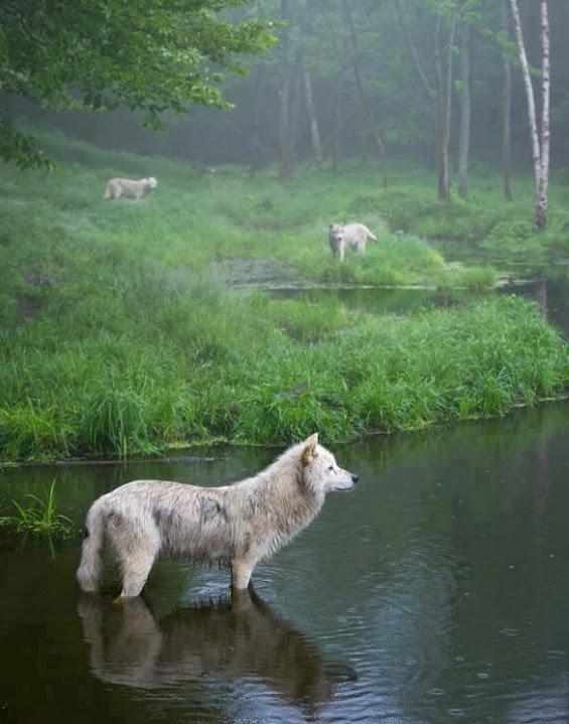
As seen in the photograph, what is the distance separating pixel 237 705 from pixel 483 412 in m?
8.51

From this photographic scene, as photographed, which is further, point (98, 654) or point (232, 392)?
point (232, 392)

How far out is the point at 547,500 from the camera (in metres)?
10.9

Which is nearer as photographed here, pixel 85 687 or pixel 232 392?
pixel 85 687

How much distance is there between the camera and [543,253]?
1326 inches

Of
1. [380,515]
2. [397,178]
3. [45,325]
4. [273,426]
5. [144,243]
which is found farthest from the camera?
[397,178]

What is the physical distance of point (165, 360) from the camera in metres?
15.2

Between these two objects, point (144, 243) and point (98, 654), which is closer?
point (98, 654)

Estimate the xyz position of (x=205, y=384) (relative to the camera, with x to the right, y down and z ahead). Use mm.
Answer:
(-1016, 286, 14461)

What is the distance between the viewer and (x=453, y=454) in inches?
505

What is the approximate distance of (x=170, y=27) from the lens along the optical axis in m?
17.8

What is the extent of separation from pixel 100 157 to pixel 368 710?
38.0 meters

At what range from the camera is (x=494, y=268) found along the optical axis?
2858cm

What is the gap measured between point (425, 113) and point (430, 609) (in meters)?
42.2

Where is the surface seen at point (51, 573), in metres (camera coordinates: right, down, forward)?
(-1.83, 1.66, 8.80)

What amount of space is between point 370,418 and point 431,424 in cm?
87

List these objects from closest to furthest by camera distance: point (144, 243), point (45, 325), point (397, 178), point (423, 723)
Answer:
point (423, 723)
point (45, 325)
point (144, 243)
point (397, 178)

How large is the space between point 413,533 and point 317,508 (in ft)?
5.56

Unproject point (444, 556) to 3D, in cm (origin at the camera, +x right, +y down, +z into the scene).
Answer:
(134, 163, 938)

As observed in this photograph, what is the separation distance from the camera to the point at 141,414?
12.7 metres

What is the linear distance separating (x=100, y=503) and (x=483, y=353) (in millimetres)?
8688

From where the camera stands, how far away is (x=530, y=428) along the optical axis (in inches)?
549

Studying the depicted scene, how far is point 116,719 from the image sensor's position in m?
6.46
